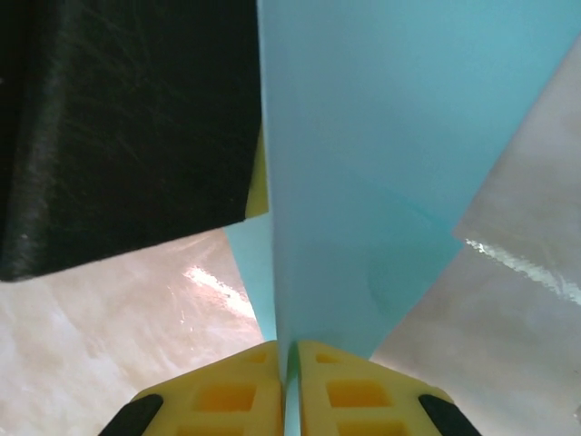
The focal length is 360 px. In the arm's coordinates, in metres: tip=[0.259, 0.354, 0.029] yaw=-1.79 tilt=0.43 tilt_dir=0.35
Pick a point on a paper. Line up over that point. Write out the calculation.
Paper: pixel (363, 136)
Going straight down, the gripper lands at: (308, 327)
Gap right in the picture ≈ 0.017 m
Gap up in the picture ≈ 0.059 m
Picture right, in the arm's axes = (cos(yaw), sin(yaw)) = (cos(-1.79), sin(-1.79)) = (-0.217, -0.976)
Picture up, in the arm's axes = (-sin(yaw), cos(yaw)) = (0.976, -0.217)
Move = gap right × picture right + gap up × picture up = 0.017 × (-0.217, -0.976) + 0.059 × (0.976, -0.217) = (0.054, -0.029) m
Goal = tip + move = (0.259, 0.354) + (0.054, -0.029) = (0.313, 0.325) m
Distance to move = √(0.054² + (-0.029)²) = 0.061 m
Lined up before moving (within 0.02 m)? 0.061 ≥ 0.02, so no
